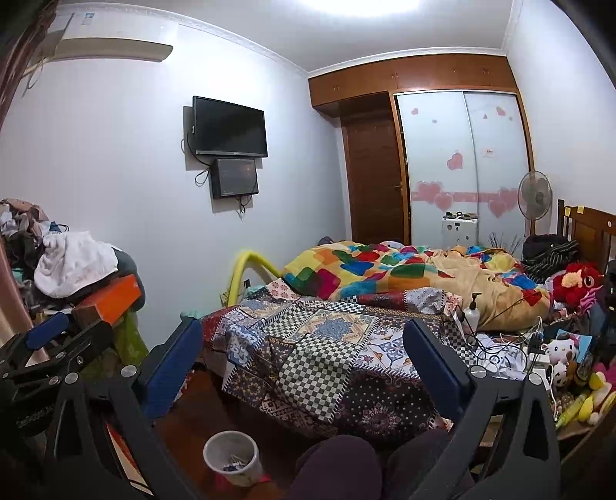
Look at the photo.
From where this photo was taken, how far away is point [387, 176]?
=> 2.94 metres
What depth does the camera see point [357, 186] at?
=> 3.23 metres
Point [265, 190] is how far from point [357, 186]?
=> 1.70 metres
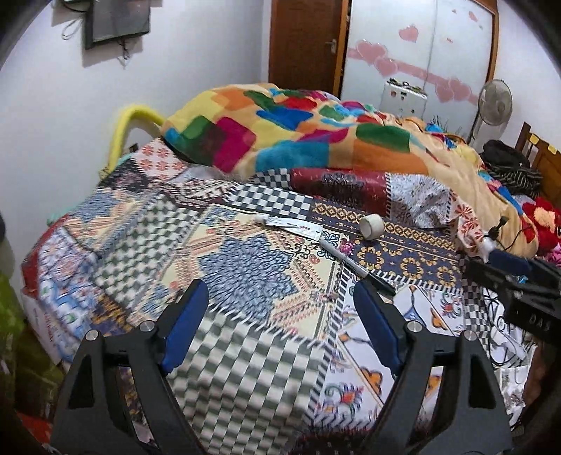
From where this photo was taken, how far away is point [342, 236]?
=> 0.32 metres
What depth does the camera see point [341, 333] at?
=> 0.22 metres
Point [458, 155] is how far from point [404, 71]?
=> 1.50 metres
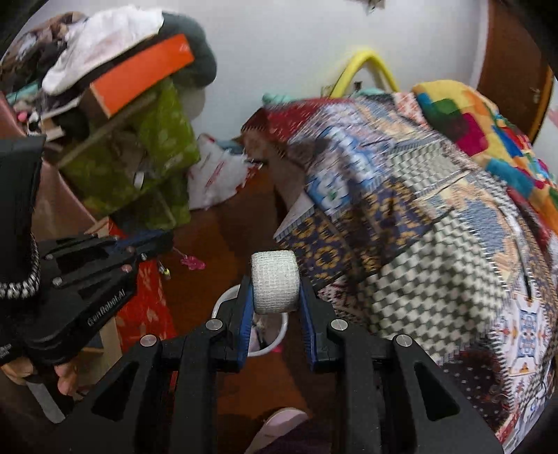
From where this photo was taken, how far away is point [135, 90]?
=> 0.32 metres
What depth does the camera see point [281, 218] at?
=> 0.83 metres
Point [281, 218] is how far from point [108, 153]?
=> 0.64 metres
